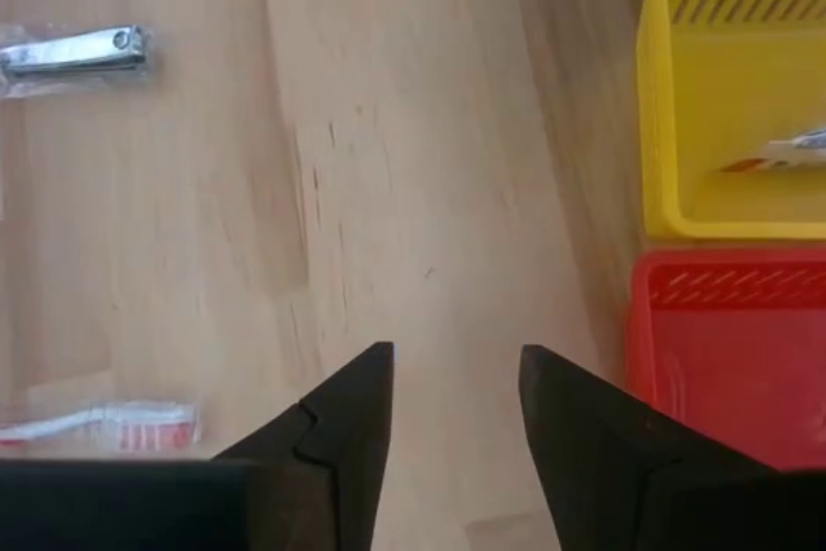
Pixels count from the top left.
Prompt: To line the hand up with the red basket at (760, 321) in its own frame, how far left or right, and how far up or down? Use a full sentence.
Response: In the gripper frame, pointing the fingers straight at the red basket at (760, 321) calls for a shift of 120mm right and 28mm down.

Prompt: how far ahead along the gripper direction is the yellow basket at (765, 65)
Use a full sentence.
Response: Along the tool axis, the yellow basket at (765, 65) sits beyond the tool tip by 127mm.

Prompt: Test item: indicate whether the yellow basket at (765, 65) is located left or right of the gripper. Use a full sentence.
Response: In this image, the yellow basket at (765, 65) sits on the gripper's right.

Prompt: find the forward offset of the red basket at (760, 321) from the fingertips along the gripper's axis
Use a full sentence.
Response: The along-axis distance from the fingertips to the red basket at (760, 321) works out to 77mm.

